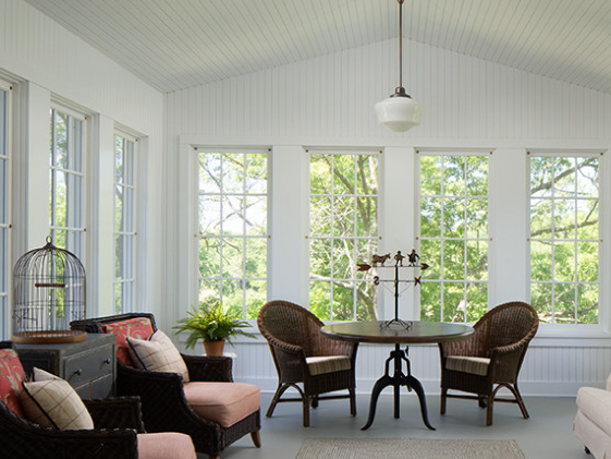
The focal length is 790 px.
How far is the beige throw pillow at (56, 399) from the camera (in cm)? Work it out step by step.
Opposite edges: (20, 391), (93, 423)
Physical size ≈ 34.6 cm
Apparent size = √((93 − 20)² + (423 − 391)²) = 80 px
Depth = focal length × physical size ÷ apparent size = 790 × 34.6 ÷ 80 = 341.7 cm
